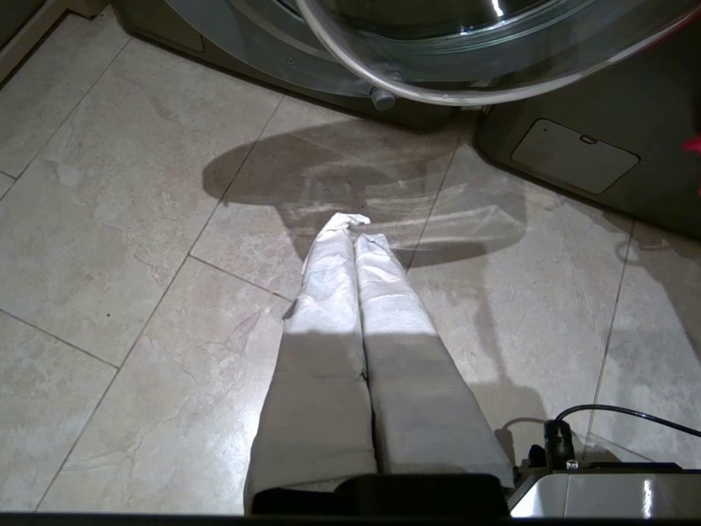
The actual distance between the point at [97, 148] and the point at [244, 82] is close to 30.7 cm.
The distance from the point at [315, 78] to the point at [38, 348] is 59.9 cm.
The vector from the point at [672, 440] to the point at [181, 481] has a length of 73.1 cm.
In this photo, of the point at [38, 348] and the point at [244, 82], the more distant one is the point at [244, 82].
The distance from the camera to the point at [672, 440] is 75.6 cm.
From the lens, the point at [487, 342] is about 78.4 cm away.
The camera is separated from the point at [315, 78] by 49.4 cm.
